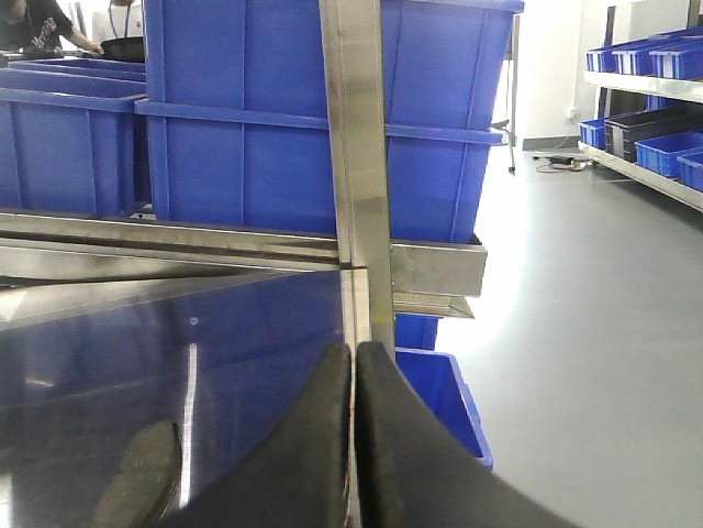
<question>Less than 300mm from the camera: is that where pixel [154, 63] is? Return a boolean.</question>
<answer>false</answer>
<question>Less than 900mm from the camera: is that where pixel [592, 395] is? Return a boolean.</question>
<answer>false</answer>
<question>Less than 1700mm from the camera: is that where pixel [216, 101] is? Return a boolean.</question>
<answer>true</answer>
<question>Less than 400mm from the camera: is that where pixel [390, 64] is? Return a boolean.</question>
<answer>false</answer>
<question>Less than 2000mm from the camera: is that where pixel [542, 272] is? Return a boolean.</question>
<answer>false</answer>
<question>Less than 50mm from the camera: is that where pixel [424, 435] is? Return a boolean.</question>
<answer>false</answer>
